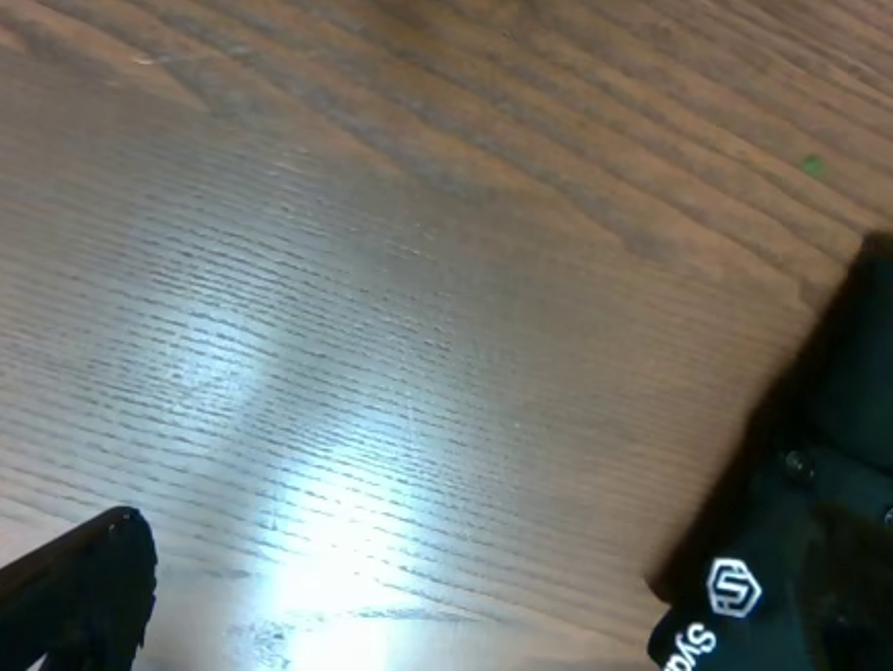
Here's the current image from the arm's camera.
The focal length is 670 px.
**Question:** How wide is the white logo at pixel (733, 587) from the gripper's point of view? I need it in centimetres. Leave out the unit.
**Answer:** 2.0

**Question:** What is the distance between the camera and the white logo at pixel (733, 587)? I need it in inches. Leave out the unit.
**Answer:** 10.8

